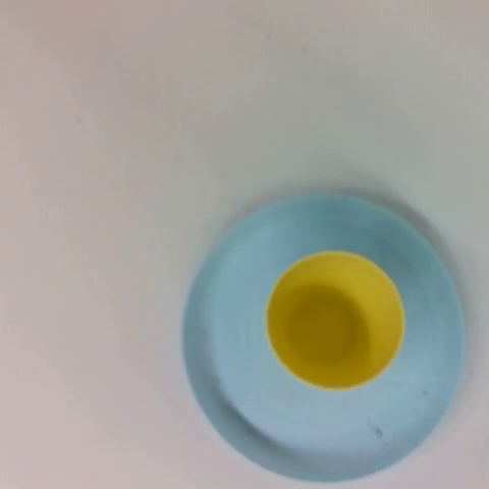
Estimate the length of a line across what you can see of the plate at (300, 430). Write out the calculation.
True size ≈ 18.2 cm
Edges: (183, 338), (464, 338)
Apparent size = 464 - 183 = 281 px
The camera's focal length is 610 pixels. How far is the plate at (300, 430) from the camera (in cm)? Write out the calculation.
Distance from the camera = focal length × true size / apparent size = 610 × 18.2 / 281 = 39.5 cm
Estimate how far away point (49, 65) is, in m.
0.405
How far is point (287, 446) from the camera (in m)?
0.385
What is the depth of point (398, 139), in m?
0.428
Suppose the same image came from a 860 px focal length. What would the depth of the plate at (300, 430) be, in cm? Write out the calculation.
Distance from the camera = focal length × true size / apparent size = 860 × 18.2 / 281 = 55.7 cm
